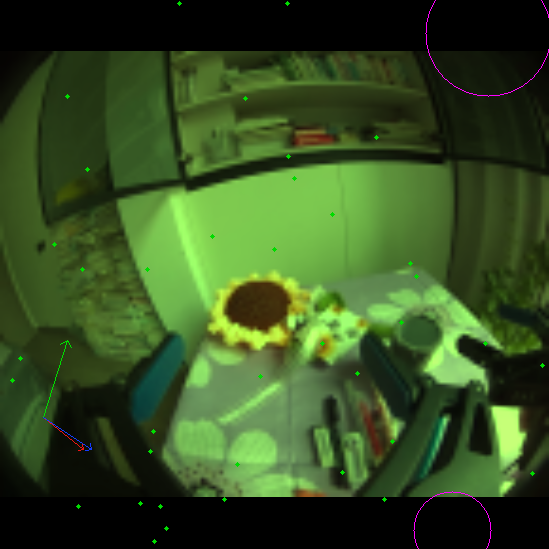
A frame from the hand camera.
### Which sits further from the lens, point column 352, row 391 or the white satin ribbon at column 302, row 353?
the white satin ribbon at column 302, row 353

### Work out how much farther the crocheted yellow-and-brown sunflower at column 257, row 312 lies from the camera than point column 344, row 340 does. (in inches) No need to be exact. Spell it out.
two inches

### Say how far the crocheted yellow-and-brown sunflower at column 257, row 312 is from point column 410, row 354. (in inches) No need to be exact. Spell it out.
ten inches

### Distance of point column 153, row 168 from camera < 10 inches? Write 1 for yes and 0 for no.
0

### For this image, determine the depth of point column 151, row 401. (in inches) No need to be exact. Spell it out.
three inches

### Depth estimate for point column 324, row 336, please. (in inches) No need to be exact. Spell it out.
thirteen inches

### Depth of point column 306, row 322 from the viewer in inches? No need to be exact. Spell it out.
fourteen inches

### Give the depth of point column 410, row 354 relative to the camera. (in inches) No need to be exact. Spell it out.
seven inches

